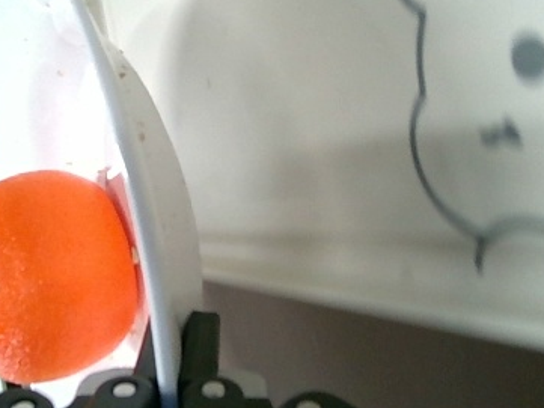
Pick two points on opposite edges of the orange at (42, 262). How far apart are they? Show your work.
Actual span ≈ 6.7 cm
Edge pixels: (24, 173), (65, 375)
Apparent span = √((65 − 24)² + (375 − 173)²) = 206 px
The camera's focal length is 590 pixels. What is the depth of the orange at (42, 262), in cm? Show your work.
Distance = focal length × actual span ÷ apparent span = 590 × 6.7 ÷ 206 = 19.2 cm
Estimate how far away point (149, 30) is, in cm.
31.4
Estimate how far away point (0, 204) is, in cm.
18.7
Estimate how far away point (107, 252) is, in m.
0.189
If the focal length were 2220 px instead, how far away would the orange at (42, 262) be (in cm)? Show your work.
Distance = focal length × actual span ÷ apparent span = 2220 × 6.7 ÷ 206 = 72.2 cm
